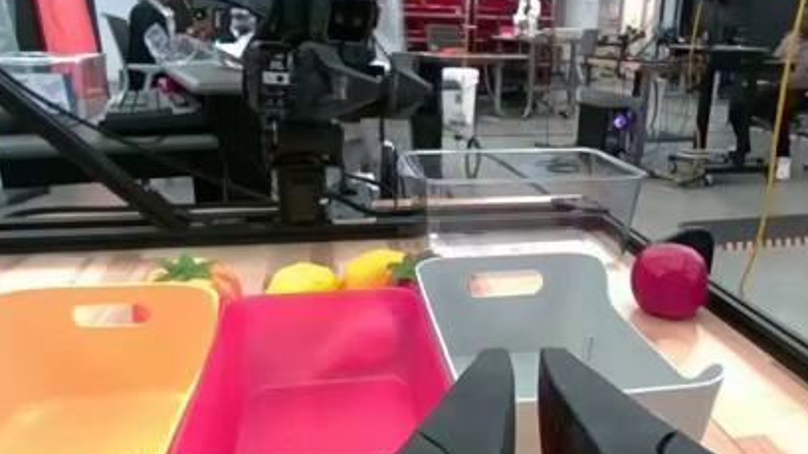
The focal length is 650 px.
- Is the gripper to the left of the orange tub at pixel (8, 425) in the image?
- Nope
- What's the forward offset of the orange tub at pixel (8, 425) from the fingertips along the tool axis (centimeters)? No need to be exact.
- 23 centimeters
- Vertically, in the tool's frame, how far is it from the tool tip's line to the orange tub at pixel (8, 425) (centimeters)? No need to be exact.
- 16 centimeters down
